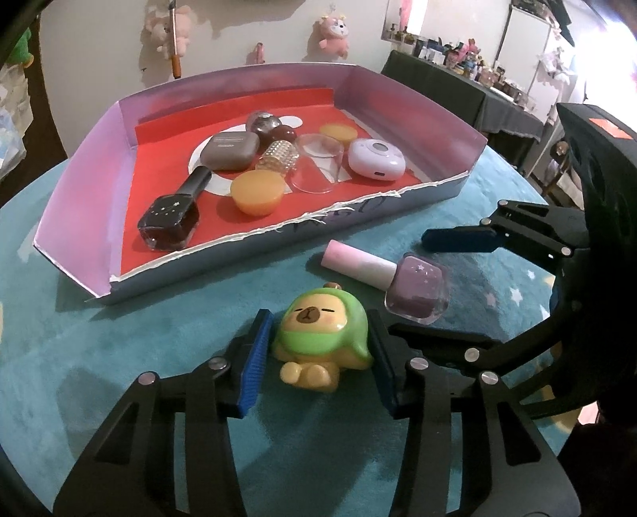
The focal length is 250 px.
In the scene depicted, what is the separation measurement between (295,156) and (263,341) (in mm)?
145

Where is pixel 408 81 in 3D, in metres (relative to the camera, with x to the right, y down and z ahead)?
(0.502, -0.941, 1.029)

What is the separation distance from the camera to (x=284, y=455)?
84 mm

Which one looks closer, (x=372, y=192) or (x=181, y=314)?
(x=181, y=314)

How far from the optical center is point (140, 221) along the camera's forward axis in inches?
4.88

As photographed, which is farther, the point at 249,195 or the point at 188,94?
the point at 188,94

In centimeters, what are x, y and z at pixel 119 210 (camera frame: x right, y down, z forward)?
(-16.3, -3.6, 15.3)

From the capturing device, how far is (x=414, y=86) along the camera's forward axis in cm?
101.3

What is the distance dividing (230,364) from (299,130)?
0.797ft

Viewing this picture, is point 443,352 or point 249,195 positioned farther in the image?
point 249,195

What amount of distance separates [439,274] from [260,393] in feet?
0.385

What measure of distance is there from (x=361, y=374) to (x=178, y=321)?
10.1 cm

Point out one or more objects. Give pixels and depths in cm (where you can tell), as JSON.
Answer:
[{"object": "dark nail polish bottle", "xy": [175, 215], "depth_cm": 12.8}, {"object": "grey case", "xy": [229, 151], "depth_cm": 18.3}, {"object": "green-hooded capybara figurine", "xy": [323, 338], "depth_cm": 9.0}, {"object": "red-lined box", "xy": [79, 255]}, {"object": "clear cup", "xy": [317, 167]}]

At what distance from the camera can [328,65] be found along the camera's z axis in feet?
0.823

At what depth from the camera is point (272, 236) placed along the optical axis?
0.118 m

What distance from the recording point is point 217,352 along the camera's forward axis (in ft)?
0.362

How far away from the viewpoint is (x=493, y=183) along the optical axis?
0.806ft

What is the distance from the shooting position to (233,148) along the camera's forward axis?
185mm
